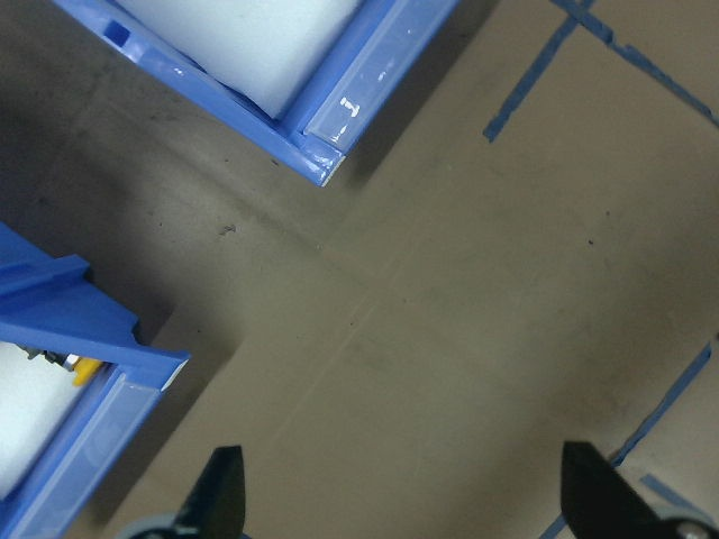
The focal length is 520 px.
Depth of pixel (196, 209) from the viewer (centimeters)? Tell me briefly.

Roughly 38.6 centimetres from the viewpoint.

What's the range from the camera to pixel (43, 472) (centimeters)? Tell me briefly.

Maybe 34.8 centimetres.

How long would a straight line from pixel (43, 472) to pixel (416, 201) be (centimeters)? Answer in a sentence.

It's about 31.8 centimetres.

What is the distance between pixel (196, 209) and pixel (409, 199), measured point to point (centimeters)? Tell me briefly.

15.9 centimetres

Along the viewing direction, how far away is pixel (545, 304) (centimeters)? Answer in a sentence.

I'd estimate 39.5 centimetres.

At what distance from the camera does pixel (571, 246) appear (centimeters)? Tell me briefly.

About 38.8 centimetres from the camera.

